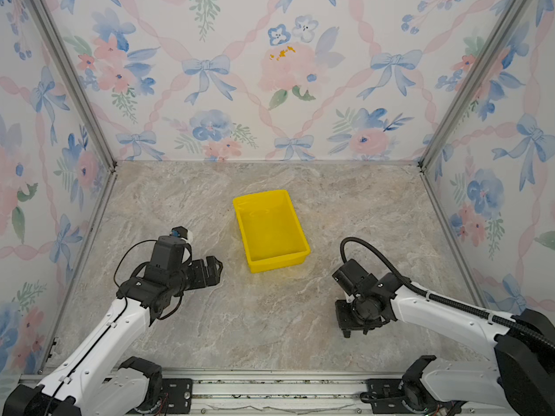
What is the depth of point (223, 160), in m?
1.250
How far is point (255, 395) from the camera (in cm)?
77.0
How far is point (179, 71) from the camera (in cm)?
98.6
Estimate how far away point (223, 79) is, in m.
1.004
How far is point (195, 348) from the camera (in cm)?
82.6
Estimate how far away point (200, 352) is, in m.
0.819
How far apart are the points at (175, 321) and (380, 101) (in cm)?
90.8
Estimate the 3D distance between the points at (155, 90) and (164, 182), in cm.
31.3
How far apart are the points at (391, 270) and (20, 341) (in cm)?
84.7
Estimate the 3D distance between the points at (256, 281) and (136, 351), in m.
0.355
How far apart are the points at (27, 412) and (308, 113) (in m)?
1.001
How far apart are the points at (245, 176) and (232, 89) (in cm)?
30.5
